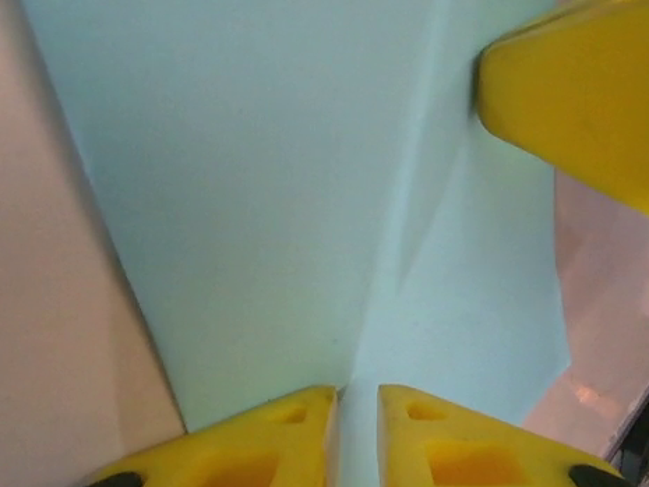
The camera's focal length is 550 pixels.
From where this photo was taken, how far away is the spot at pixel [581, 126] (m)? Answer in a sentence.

From the viewpoint of this photo, the spot at pixel [581, 126] is 0.081 m away.

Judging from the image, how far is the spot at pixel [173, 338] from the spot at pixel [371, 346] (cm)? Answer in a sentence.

A string stretched from the spot at pixel [173, 338] to the spot at pixel [371, 346] would measure 4.1 cm.

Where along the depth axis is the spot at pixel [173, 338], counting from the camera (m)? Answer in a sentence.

The range from the camera to the spot at pixel [173, 338] is 0.069 m.

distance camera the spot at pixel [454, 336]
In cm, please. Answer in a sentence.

The spot at pixel [454, 336] sits 11.8 cm from the camera.

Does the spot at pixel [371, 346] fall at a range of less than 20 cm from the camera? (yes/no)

Yes.

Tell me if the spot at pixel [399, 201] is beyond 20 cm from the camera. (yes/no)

No.

